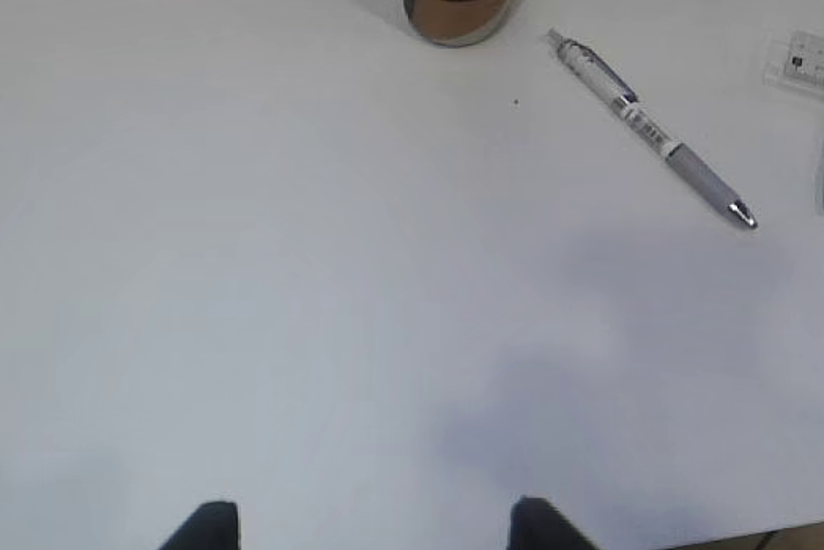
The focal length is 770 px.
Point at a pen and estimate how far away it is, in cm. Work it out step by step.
Location: (580, 57)
Edge pixels: (551, 30), (750, 227)
Apparent span = √((750 − 551)² + (227 − 30)²) = 280 px
Actual span ≈ 14.8 cm
Depth = focal length × actual span ÷ apparent span = 770 × 14.8 ÷ 280 = 40.7 cm
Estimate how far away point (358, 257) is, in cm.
38.3
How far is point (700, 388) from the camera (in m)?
0.36
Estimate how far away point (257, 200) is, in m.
0.39
